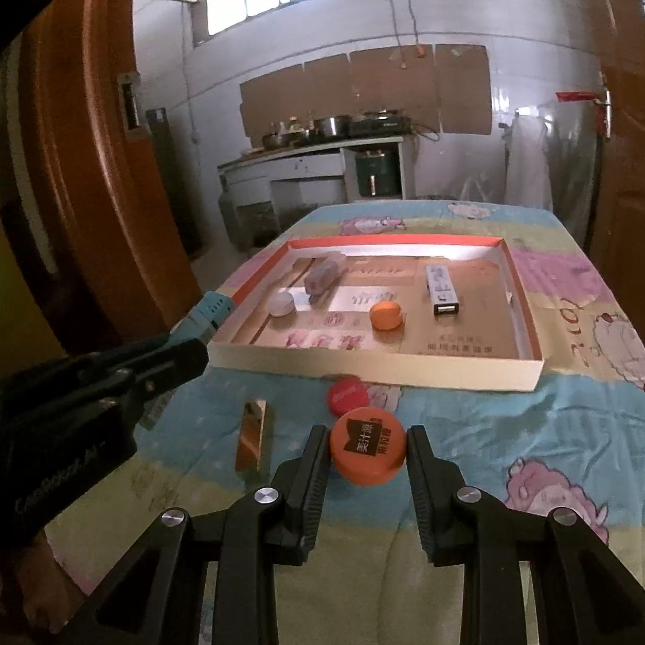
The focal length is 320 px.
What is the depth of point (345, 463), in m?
0.112
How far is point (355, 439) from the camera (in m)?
0.118
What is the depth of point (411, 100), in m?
1.573
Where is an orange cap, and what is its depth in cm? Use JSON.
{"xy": [366, 440], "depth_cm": 11.7}
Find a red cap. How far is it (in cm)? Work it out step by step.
Location: (349, 393)
Opposite edges: (327, 403), (365, 388)
Apparent size = √((365 - 327)² + (403 - 388)²) = 41 px
True size ≈ 3.0 cm
Depth = focal length · true size / apparent size = 320 · 3.0 / 41 = 23.4 cm
